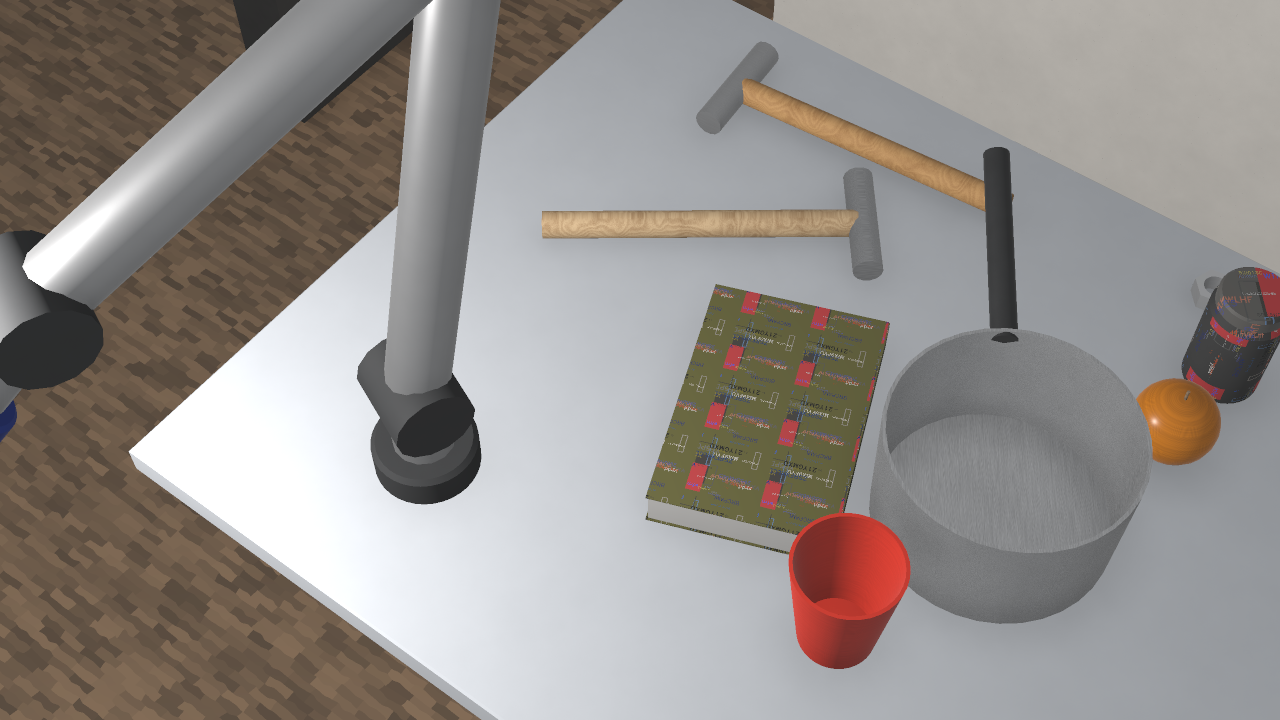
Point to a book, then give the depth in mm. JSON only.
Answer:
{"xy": [767, 419], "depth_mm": 1367}

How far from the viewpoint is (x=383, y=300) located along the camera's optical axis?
4.861 feet

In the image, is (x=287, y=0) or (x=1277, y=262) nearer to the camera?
(x=1277, y=262)

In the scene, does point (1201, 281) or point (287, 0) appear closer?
point (1201, 281)

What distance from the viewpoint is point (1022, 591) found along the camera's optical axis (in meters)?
1.25

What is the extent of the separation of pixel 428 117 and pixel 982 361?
515mm

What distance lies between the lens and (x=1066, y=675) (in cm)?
127.2

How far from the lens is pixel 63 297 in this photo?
100.4 centimetres

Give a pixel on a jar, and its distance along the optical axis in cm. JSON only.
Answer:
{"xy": [1235, 335], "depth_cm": 134.0}

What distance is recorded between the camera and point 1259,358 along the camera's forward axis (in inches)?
53.48

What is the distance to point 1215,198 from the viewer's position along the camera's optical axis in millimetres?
1824

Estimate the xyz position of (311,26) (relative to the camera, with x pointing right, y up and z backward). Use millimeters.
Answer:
(-189, 191, -972)

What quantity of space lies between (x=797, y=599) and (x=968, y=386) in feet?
0.88

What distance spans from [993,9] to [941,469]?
2.216ft

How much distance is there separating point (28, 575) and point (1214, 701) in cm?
159.0

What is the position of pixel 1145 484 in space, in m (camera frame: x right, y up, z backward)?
(0.369, -0.091, -1.235)

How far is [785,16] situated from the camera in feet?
6.74

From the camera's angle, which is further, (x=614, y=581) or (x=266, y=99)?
(x=614, y=581)

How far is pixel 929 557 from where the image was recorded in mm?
1260
